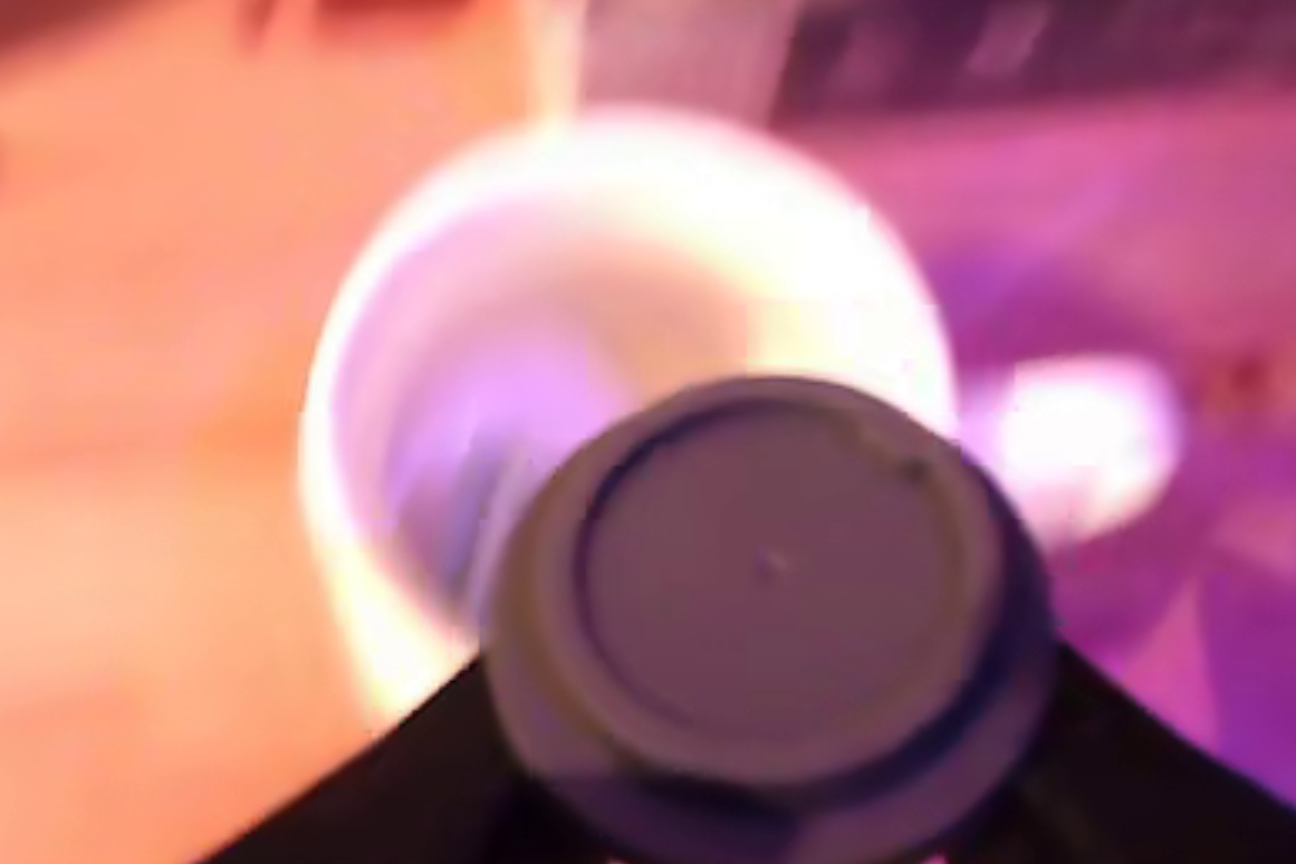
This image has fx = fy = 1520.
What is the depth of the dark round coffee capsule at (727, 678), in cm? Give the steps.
Physical span ≈ 2.9 cm
Edges: (583, 823), (959, 446)
Apparent span = √((959 - 583)² + (823 - 446)²) = 532 px
Depth = focal length × physical span / apparent span = 1520 × 2.9 / 532 = 8.3 cm
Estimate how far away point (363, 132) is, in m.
0.31
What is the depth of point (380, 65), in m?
0.32
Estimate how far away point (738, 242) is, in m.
0.21
